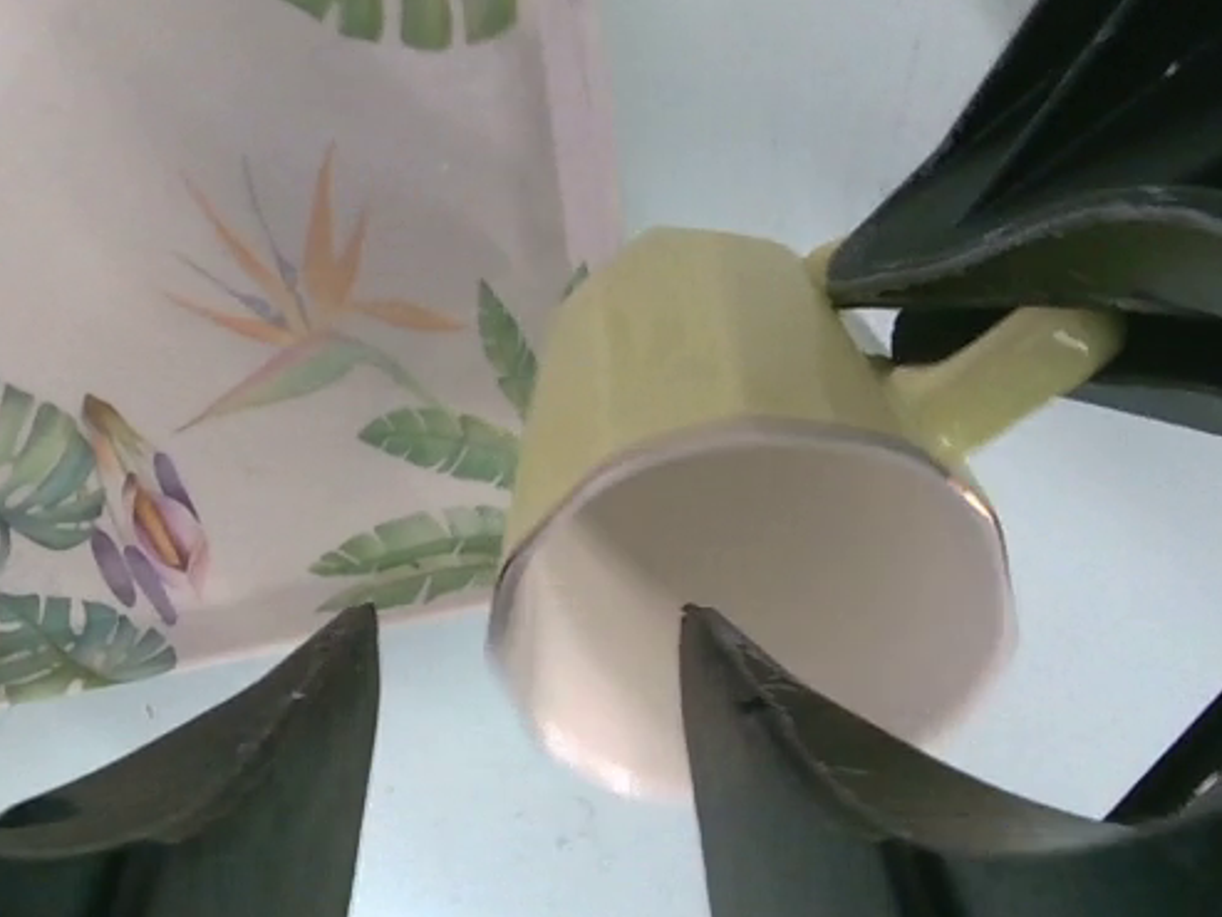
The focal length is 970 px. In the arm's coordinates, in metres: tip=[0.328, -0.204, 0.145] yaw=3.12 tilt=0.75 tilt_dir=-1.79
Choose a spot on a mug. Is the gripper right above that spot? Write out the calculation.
Mug: at (883, 605)
Going straight down, the gripper lands at: (455, 509)
Gap right in the image ≈ 0.068 m
Gap up in the image ≈ -0.004 m
Image right, in the arm's axes = (cos(yaw), sin(yaw)) = (cos(3.12), sin(3.12)) = (-1.000, 0.022)
Image up, in the arm's axes = (-sin(yaw), cos(yaw)) = (-0.022, -1.000)
Move = gap right × image right + gap up × image up = 0.068 × (-1.000, 0.022) + (-0.004) × (-0.022, -1.000) = (-0.068, 0.005) m
Target = tip + move = (0.328, -0.204) + (-0.068, 0.005) = (0.260, -0.199) m
Length of the move = √((-0.068)² + 0.005²) = 0.068 m
Lined up (within 0.02 m)? 0.068 ≥ 0.02, so no
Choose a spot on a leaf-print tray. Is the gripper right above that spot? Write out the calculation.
Leaf-print tray: at (167, 234)
Going straight down, the gripper lands at: (455, 509)
Gap right in the image ≈ -0.074 m
Gap up in the image ≈ 0.075 m
Image right, in the arm's axes = (cos(yaw), sin(yaw)) = (cos(3.12), sin(3.12)) = (-1.000, 0.022)
Image up, in the arm's axes = (-sin(yaw), cos(yaw)) = (-0.022, -1.000)
Move = gap right × image right + gap up × image up = -0.074 × (-1.000, 0.022) + 0.075 × (-0.022, -1.000) = (0.072, -0.077) m
Target = tip + move = (0.328, -0.204) + (0.072, -0.077) = (0.400, -0.281) m
Length of the move = √(0.072² + (-0.077)²) = 0.105 m
Lined up (within 0.02 m)? 0.105 ≥ 0.02, so no
